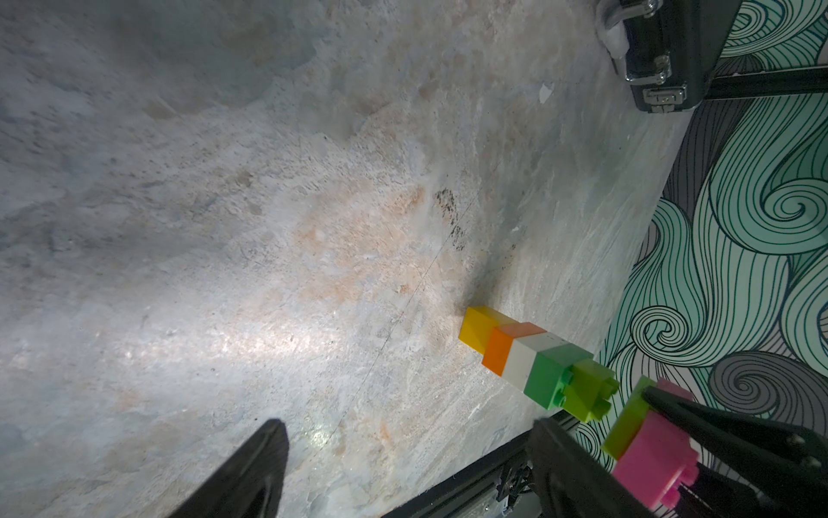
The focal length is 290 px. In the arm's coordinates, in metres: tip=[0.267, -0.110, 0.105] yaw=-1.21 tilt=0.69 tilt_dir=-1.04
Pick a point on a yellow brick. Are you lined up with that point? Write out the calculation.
Yellow brick: at (484, 319)
Where the gripper would land if lowered vertically: (301, 309)
Gap right in the image ≈ 0.149 m
Gap up in the image ≈ -0.053 m
Image right, in the arm's axes = (cos(yaw), sin(yaw)) = (cos(-1.21), sin(-1.21)) = (0.353, -0.936)
Image up, in the arm's axes = (-sin(yaw), cos(yaw)) = (0.936, 0.353)
Move = gap right × image right + gap up × image up = 0.149 × (0.353, -0.936) + (-0.053) × (0.936, 0.353) = (0.003, -0.158) m
Goal = tip + move = (0.267, -0.110) + (0.003, -0.158) = (0.270, -0.268) m
Distance to move = √(0.003² + (-0.158)²) = 0.158 m
Lined up (within 0.02 m)? 0.158 ≥ 0.02, so no
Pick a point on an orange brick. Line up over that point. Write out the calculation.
Orange brick: at (510, 331)
Where the gripper would land if lowered vertically: (301, 309)
Gap right in the image ≈ 0.145 m
Gap up in the image ≈ -0.051 m
Image right, in the arm's axes = (cos(yaw), sin(yaw)) = (cos(-1.21), sin(-1.21)) = (0.353, -0.936)
Image up, in the arm's axes = (-sin(yaw), cos(yaw)) = (0.936, 0.353)
Move = gap right × image right + gap up × image up = 0.145 × (0.353, -0.936) + (-0.051) × (0.936, 0.353) = (0.003, -0.154) m
Goal = tip + move = (0.267, -0.110) + (0.003, -0.154) = (0.270, -0.264) m
Distance to move = √(0.003² + (-0.154)²) = 0.154 m
Already lined up (within 0.02 m)? 0.154 ≥ 0.02, so no
